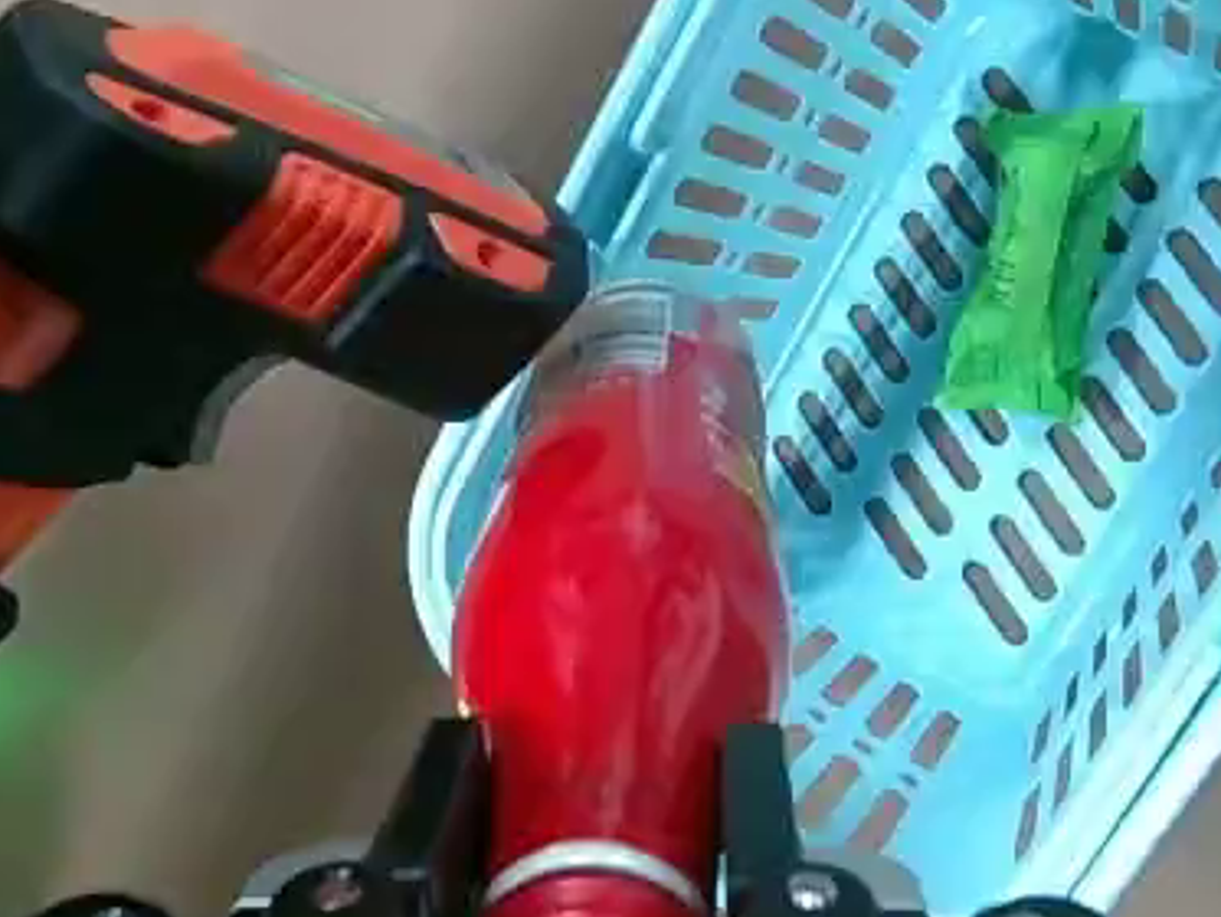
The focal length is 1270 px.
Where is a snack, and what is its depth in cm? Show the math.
Location: (1032, 253)
Edges: (1013, 409), (1067, 116)
Span in pixels = √((1067 - 1013)² + (409 - 116)²) = 298 px
Physical span ≈ 11.1 cm
Depth = focal length × physical span / span in pixels = 1270 × 11.1 / 298 = 47.3 cm
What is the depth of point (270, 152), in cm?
18.7
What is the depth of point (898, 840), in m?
0.408
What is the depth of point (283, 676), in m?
0.658
